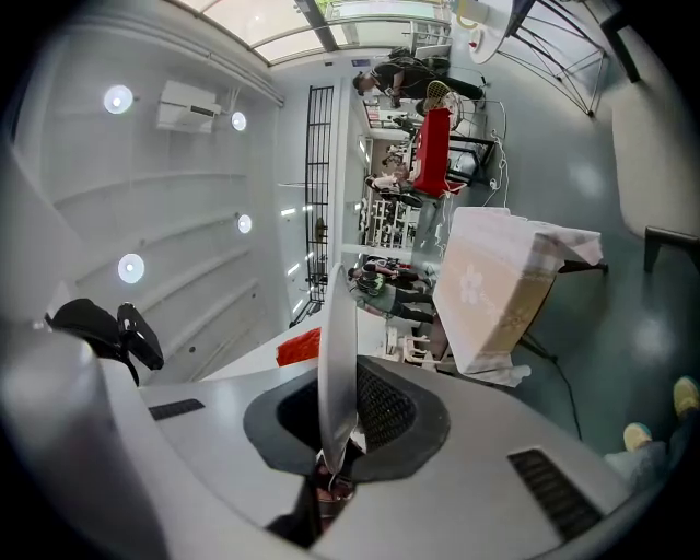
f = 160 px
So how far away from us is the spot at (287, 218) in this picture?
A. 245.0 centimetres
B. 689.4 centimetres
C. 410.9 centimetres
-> B
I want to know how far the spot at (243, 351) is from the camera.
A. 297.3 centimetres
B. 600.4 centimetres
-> B
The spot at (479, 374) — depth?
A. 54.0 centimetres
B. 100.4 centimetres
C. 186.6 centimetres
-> A
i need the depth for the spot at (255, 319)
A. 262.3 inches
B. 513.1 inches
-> A
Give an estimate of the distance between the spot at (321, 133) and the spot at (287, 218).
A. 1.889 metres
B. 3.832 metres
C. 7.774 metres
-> B
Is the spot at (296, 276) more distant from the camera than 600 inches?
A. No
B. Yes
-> A
